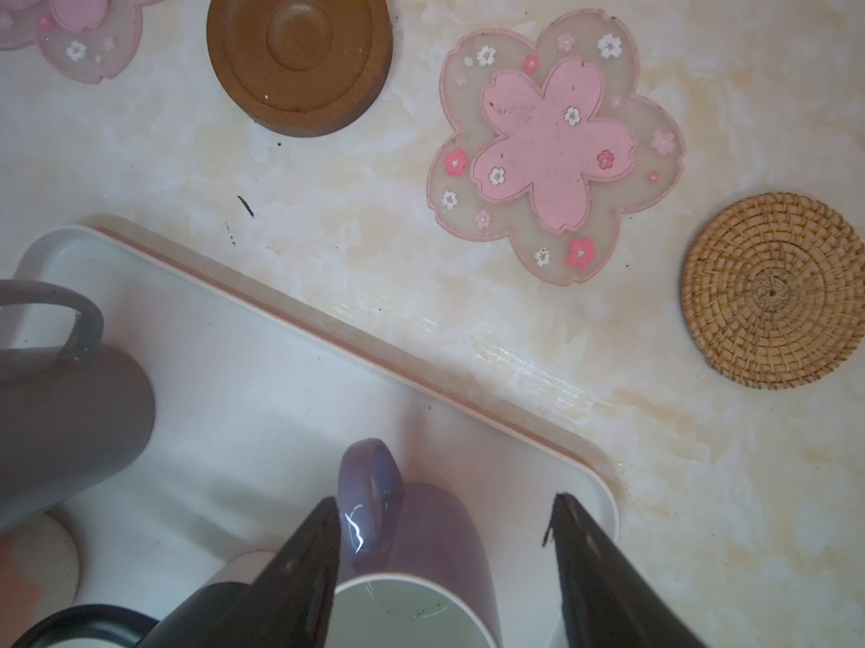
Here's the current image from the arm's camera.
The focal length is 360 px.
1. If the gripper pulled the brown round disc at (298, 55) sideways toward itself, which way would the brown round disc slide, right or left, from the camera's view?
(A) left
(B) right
(B) right
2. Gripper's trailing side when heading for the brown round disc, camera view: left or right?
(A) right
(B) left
(A) right
